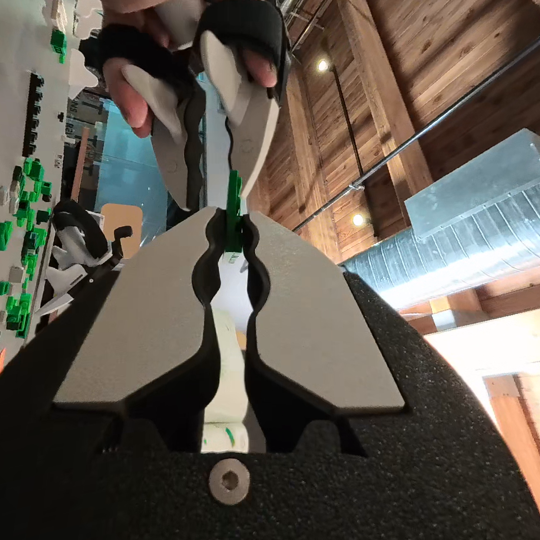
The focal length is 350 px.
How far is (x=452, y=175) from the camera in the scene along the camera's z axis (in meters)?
2.015

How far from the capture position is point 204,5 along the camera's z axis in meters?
0.170

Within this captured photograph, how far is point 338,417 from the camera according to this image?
66mm

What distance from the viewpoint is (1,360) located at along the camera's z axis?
0.221 m

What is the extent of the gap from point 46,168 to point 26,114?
0.476 ft

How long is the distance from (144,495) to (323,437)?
29mm

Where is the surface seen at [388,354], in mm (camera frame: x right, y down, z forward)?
(24, 17, 77)

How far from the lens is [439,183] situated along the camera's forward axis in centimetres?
207.2

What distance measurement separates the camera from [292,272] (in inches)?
3.81

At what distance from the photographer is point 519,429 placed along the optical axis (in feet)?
7.970

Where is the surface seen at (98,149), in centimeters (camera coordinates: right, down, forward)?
(-239.5, -170.1, 449.6)

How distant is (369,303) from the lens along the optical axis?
0.090m

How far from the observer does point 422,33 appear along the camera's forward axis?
3300mm

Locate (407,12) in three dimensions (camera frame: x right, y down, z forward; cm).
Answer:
(136.2, -260.8, 345.2)

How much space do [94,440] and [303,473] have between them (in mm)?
34
